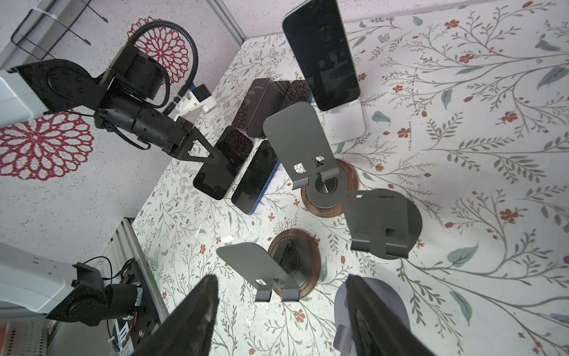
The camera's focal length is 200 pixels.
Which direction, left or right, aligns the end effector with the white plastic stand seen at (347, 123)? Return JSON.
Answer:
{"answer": "right"}
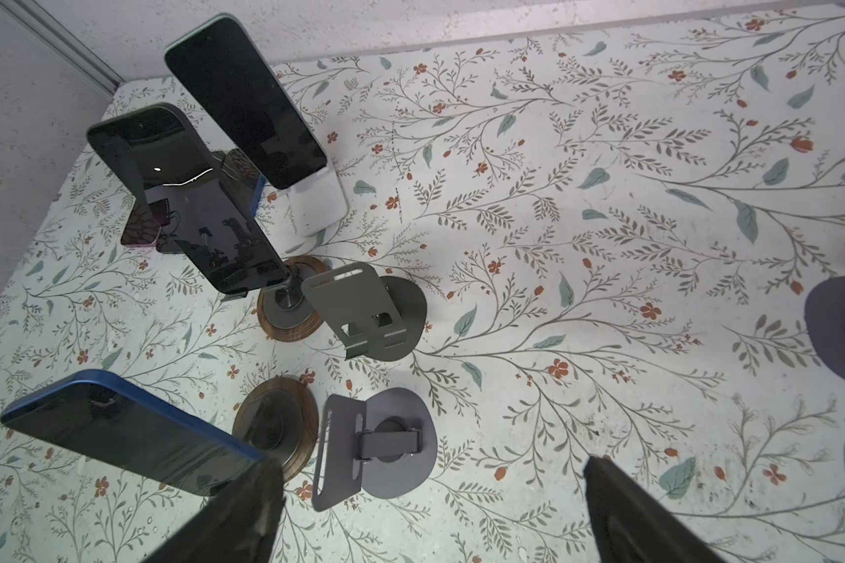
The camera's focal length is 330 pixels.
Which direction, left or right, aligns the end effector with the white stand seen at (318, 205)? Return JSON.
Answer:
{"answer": "left"}
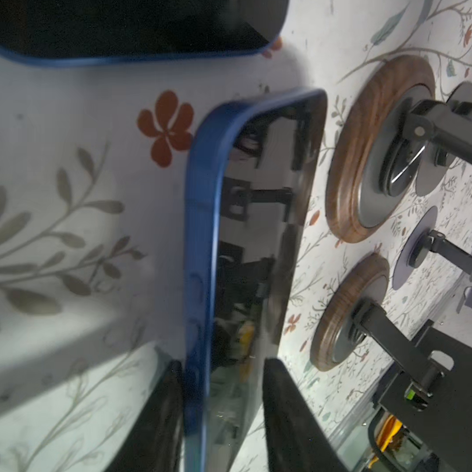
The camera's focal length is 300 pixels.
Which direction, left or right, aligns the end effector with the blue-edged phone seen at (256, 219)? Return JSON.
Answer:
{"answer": "right"}
